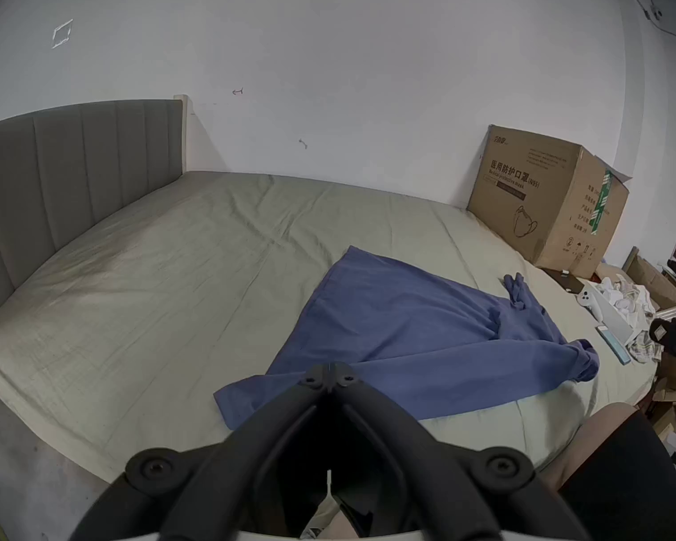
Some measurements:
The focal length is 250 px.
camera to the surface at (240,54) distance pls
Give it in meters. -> Approximately 0.80 meters.
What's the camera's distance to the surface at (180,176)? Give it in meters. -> It's about 0.97 meters away.
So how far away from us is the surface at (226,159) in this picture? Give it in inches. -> Depth: 42 inches.
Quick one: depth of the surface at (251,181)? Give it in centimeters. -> Estimated at 98 centimeters.
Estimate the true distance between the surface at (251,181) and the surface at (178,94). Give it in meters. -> About 0.62 meters, straight-line.
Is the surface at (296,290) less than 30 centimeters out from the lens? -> Nope
